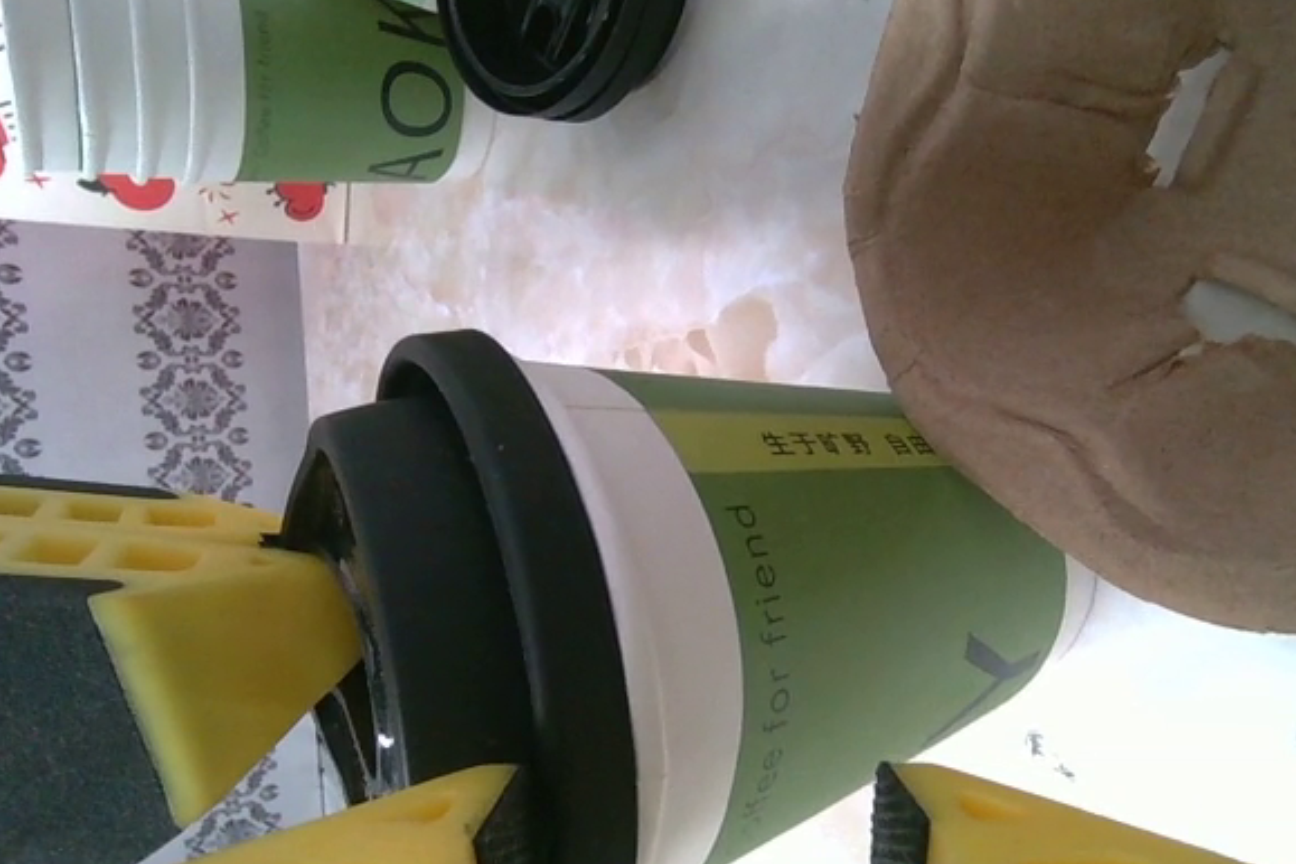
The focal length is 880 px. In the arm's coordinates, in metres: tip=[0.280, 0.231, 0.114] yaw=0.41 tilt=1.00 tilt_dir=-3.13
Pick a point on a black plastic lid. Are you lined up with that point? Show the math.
Black plastic lid: at (558, 14)
Where the gripper would land if lowered straight down: (1188, 634)
Gap right in the picture ≈ -0.179 m
Gap up in the picture ≈ 0.153 m
Picture right, in the arm's axes = (cos(yaw), sin(yaw)) = (cos(0.41), sin(0.41)) = (0.917, 0.399)
Picture up, in the arm's axes = (-sin(yaw), cos(yaw)) = (-0.399, 0.917)
Move = gap right * picture right + gap up * picture up = -0.179 * (0.917, 0.399) + 0.153 * (-0.399, 0.917) = (-0.225, 0.069) m
New position = tip + move = (0.280, 0.231) + (-0.225, 0.069) = (0.055, 0.300) m
Distance to move = sqrt((-0.225)^2 + 0.069^2) = 0.235 m
Lined up (within 0.02 m)? 0.235 >= 0.02, so no
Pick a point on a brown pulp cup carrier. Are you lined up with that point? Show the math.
Brown pulp cup carrier: at (1026, 139)
Where the gripper would land if lowered straight down: (1188, 634)
Gap right in the picture ≈ -0.013 m
Gap up in the picture ≈ 0.081 m
Picture right, in the arm's axes = (cos(yaw), sin(yaw)) = (cos(0.41), sin(0.41)) = (0.917, 0.399)
Picture up, in the arm's axes = (-sin(yaw), cos(yaw)) = (-0.399, 0.917)
Move = gap right * picture right + gap up * picture up = -0.013 * (0.917, 0.399) + 0.081 * (-0.399, 0.917) = (-0.044, 0.069) m
New position = tip + move = (0.280, 0.231) + (-0.044, 0.069) = (0.236, 0.300) m
Distance to move = sqrt((-0.044)^2 + 0.069^2) = 0.082 m
Lined up (within 0.02 m)? 0.082 >= 0.02, so no
